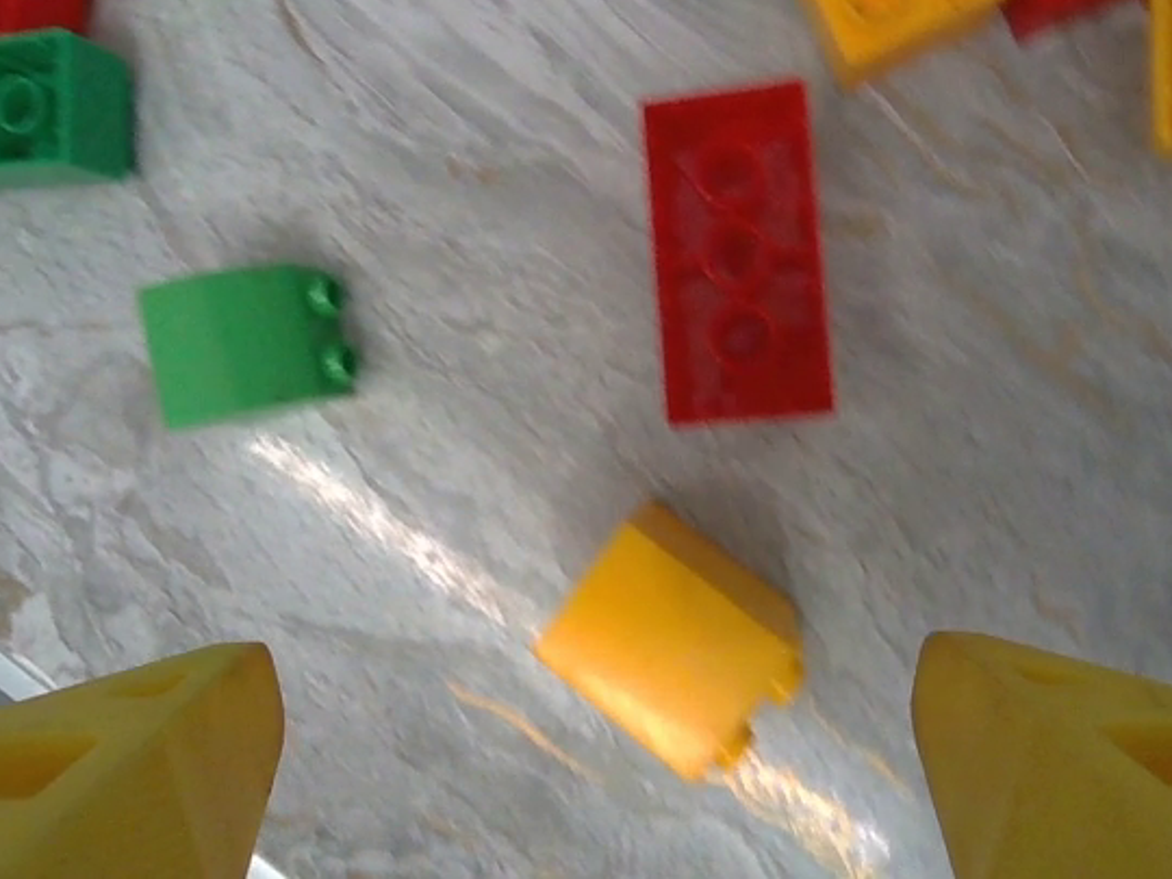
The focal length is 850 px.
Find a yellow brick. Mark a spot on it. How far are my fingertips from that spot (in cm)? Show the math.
Where the fingertips would meet: at (598, 680), depth ≈ 9.3 cm
Yellow brick: at (671, 643), depth ≈ 15.3 cm
Forward = object depth − fingertip depth = 15.3 − 9.3 = 6.0 cm
Right of the fingertips ≈ 1.4 cm
Down from the fingertips ≈ 1.6 cm
Straight-line distance = √(forward² + right² + down²) = √(6.0² + 1.4² + 1.6²) = 6.4 cm
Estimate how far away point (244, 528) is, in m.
0.21
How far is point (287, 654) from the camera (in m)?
0.20
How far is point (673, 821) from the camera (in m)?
0.18
